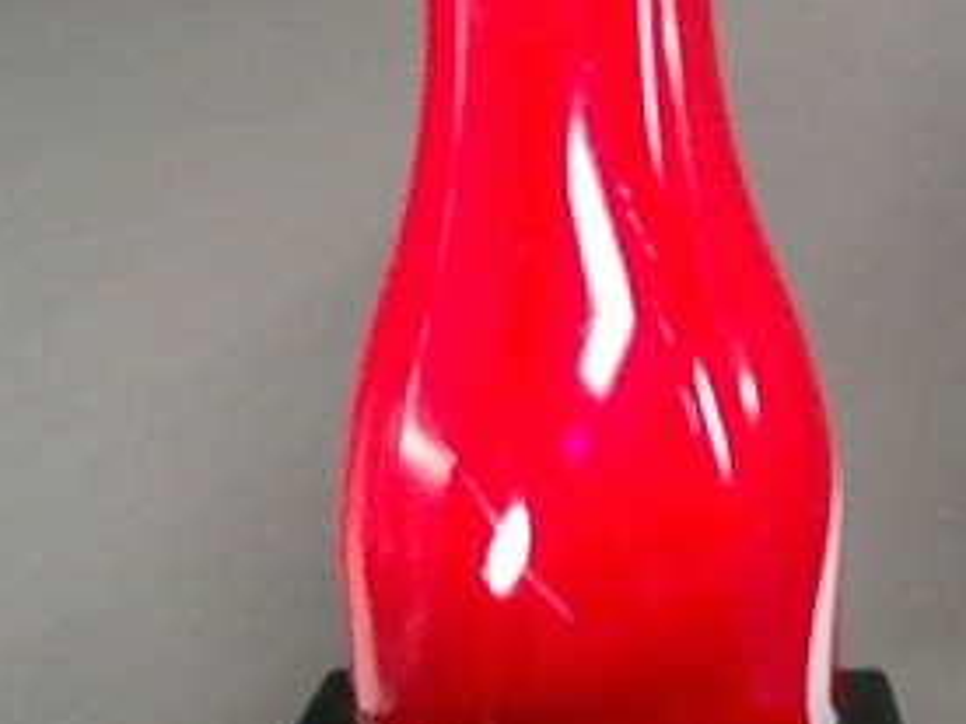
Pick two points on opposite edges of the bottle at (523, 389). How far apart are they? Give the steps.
Actual span ≈ 4.2 cm
Edges: (358, 389), (817, 389)
Span in the image = 817 − 358 = 459 px
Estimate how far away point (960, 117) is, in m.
0.308
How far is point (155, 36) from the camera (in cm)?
29.9
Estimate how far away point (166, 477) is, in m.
0.310
